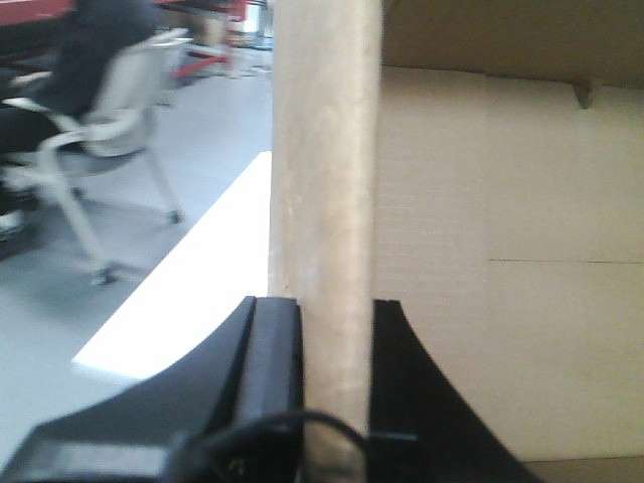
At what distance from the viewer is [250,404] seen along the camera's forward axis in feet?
0.261

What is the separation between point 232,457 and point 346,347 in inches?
0.90

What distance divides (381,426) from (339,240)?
29 millimetres

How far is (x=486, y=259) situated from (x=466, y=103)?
0.110 metres

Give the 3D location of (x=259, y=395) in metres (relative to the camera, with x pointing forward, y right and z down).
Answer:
(0.081, -0.008, 0.029)

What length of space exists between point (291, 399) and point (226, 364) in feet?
0.040

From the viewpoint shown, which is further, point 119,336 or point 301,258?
point 119,336

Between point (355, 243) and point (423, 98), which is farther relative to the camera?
point (423, 98)

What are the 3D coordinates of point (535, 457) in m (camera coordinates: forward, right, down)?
(0.333, 0.150, 0.159)

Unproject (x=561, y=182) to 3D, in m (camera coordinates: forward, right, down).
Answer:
(0.346, 0.174, -0.024)

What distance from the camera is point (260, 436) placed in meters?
0.073

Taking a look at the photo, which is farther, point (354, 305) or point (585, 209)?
point (585, 209)

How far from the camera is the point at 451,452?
0.215 ft

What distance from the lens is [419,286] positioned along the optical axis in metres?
0.337

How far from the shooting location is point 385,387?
80 millimetres

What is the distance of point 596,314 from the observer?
1.133ft

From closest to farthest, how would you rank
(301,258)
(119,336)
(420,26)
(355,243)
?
(355,243)
(301,258)
(420,26)
(119,336)

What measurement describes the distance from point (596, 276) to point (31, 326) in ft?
5.767

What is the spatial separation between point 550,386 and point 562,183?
13.7 cm

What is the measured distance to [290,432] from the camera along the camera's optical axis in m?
0.075

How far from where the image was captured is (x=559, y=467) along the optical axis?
0.329 meters

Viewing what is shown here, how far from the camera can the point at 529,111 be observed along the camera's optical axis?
0.359m

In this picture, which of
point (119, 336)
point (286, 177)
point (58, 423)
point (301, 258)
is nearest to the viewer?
point (58, 423)
